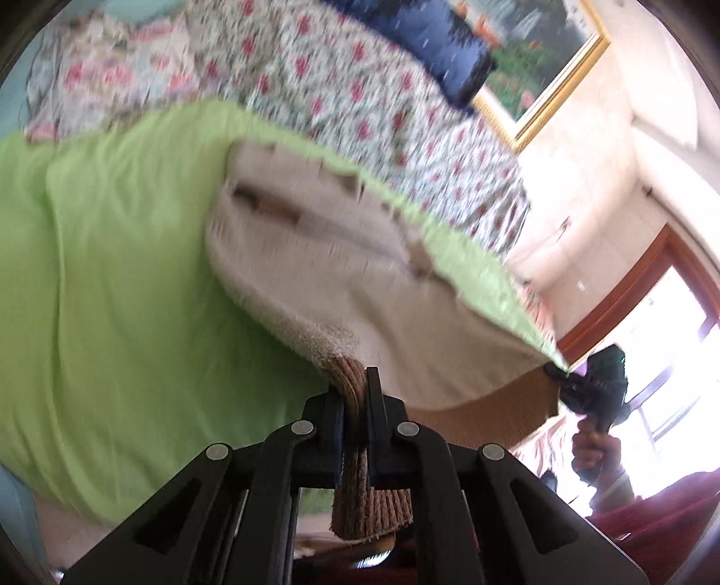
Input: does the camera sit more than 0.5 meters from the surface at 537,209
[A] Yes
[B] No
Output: A
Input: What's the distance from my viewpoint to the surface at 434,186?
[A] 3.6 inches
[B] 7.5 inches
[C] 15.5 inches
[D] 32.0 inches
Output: D
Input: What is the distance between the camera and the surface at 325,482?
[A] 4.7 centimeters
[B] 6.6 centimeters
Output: B
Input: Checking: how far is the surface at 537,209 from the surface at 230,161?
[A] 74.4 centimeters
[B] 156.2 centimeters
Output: B
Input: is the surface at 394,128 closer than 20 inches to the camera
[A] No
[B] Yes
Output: A
